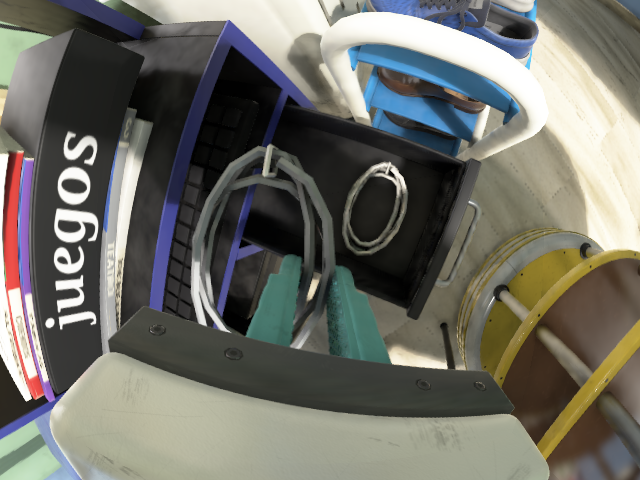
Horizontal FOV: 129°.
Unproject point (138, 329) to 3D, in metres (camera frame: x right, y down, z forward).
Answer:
(-0.045, 0.022, 0.059)

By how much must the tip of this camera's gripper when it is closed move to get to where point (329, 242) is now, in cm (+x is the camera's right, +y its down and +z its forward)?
(0.9, -2.3, -2.3)

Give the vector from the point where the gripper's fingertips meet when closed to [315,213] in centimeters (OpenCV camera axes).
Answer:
(0.1, -4.1, -1.3)

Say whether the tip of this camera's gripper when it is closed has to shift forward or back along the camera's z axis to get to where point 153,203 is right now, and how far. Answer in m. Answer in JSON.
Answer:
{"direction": "forward", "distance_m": 0.032}

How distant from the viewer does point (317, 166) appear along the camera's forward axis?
18.51 inches

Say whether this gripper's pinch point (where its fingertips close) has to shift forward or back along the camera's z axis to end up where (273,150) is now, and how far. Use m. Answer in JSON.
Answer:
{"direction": "back", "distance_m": 0.028}

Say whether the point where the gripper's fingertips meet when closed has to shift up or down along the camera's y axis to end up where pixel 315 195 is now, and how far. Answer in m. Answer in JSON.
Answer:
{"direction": "up", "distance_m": 0.049}

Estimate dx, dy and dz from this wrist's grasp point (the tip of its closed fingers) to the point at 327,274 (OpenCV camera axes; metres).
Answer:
(0.008, -0.004, -0.018)

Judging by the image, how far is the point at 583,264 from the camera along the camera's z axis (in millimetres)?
379

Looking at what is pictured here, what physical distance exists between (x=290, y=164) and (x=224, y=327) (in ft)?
0.391

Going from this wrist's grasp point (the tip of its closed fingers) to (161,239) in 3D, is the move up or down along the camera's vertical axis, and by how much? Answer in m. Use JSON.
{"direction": "up", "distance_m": 0.025}

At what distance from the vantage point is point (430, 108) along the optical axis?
0.458 meters

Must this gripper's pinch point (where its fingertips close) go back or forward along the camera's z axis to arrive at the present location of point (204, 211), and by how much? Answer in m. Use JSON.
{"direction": "back", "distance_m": 0.022}

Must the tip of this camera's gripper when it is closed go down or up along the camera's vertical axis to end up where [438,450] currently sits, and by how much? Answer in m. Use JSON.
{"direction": "down", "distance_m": 0.019}

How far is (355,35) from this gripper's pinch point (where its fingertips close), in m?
0.211

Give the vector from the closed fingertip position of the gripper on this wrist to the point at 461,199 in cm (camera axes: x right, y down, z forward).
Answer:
(16.8, -7.2, 11.6)

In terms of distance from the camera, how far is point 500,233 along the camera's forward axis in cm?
79.8

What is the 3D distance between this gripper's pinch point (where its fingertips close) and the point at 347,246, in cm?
26.6

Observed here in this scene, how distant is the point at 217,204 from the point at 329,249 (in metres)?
0.076

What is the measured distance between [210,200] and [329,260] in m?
0.079
